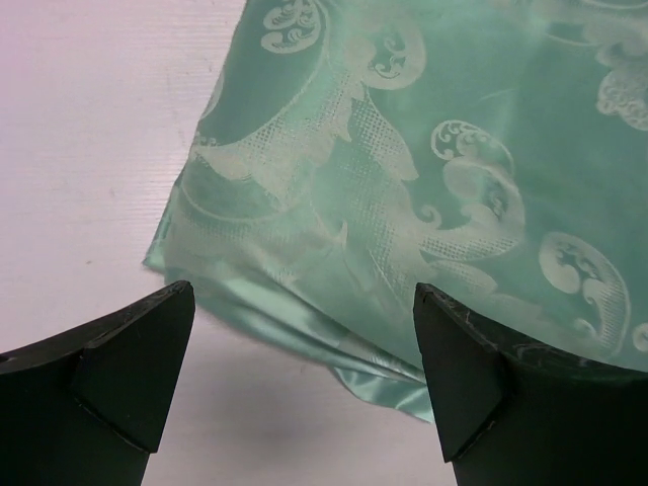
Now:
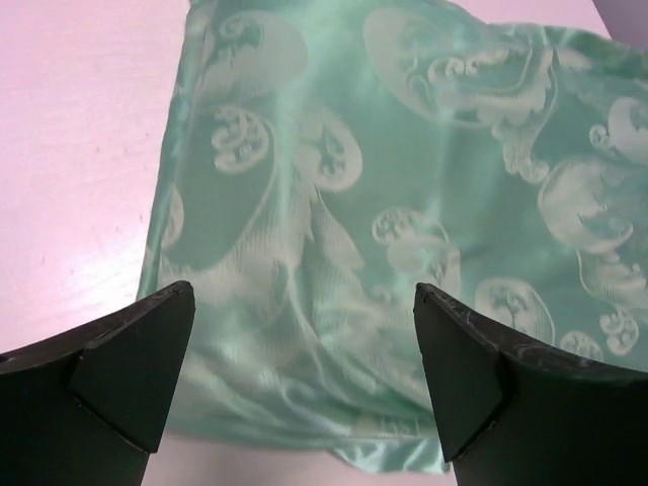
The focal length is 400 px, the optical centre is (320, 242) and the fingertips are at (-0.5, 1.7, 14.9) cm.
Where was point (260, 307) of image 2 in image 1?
[274, 194]
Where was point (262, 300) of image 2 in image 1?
[278, 187]
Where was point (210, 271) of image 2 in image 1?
[234, 145]
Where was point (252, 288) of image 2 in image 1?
[271, 172]
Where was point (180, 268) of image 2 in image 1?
[207, 141]
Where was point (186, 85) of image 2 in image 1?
out of view
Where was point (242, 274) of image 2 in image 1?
[264, 156]
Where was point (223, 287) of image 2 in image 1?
[243, 163]
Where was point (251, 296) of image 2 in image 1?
[267, 180]
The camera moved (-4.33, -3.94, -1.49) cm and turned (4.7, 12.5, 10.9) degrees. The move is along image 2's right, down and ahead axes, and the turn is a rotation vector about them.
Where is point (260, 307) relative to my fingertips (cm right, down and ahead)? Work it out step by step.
In image 1: (274, 194)
Lens distortion: small
Corrected for the turn = (274, 194) rotated by (-4.7, -12.5, -10.9) degrees = (177, 244)
Parallax in x = 177 - 260 = -83 px
Pixels from centre = 177 - 320 = -143 px
Depth = (focal length × move right - pixels from centre × move ahead) / parallax = (400 × (-4.33) - (-143) × (-1.49)) / (-83) = (-1732 - 213.07) / (-83) = -1945.07 / (-83) = 23.4 cm
Right of the camera = (x - centre x) × depth / focal length = (260 - 320) × 23.4 / 400 = -3.5 cm
Down from the camera = (y - centre y) × depth / focal length = (307 - 242) × 23.4 / 400 = 3.8 cm
From the fingertips = (right, down, depth) - fingertips = (-3.5, 3.8, 23.4) - (-0.5, 1.7, 14.9) = (-3.0, 2.1, 8.5) cm
If I closed now, would that point be between the fingertips? no
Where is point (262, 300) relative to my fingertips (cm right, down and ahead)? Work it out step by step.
In image 1: (278, 187)
Lens distortion: small
Corrected for the turn = (278, 187) rotated by (-4.7, -12.5, -10.9) degrees = (180, 236)
Parallax in x = 180 - 262 = -82 px
Pixels from centre = 180 - 320 = -140 px
Depth = (focal length × move right - pixels from centre × move ahead) / parallax = (400 × (-4.33) - (-140) × (-1.49)) / (-82) = (-1732 - 208.6) / (-82) = -1940.6 / (-82) = 23.7 cm
Right of the camera = (x - centre x) × depth / focal length = (262 - 320) × 23.7 / 400 = -3.4 cm
Down from the camera = (y - centre y) × depth / focal length = (300 - 242) × 23.7 / 400 = 3.4 cm
From the fingertips = (right, down, depth) - fingertips = (-3.4, 3.4, 23.7) - (-0.5, 1.7, 14.9) = (-2.9, 1.7, 8.8) cm
If I closed now, would that point be between the fingertips? no
